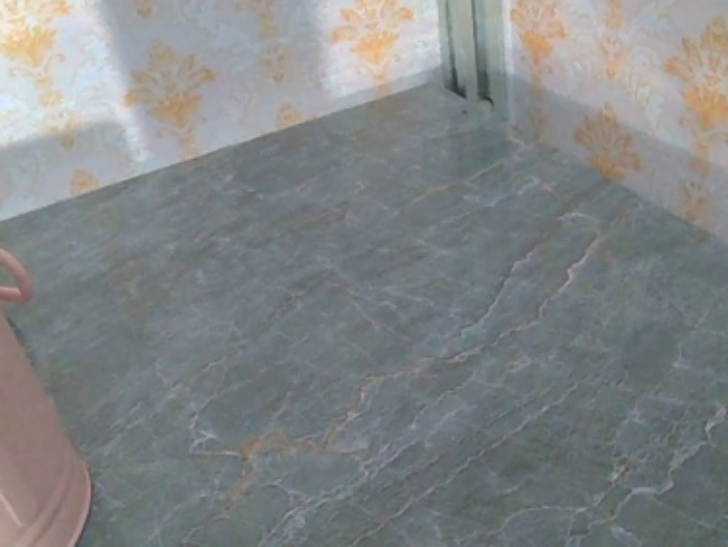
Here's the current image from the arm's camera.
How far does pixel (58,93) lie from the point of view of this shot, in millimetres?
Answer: Around 456 millimetres.
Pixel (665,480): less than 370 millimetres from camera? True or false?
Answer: True.
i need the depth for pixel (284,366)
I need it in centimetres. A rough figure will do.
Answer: Around 29 centimetres.
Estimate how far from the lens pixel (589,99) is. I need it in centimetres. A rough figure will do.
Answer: Around 47 centimetres.
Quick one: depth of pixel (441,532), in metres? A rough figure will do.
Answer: Around 0.22 metres.
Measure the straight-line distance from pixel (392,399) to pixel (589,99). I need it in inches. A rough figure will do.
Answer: Around 11 inches.
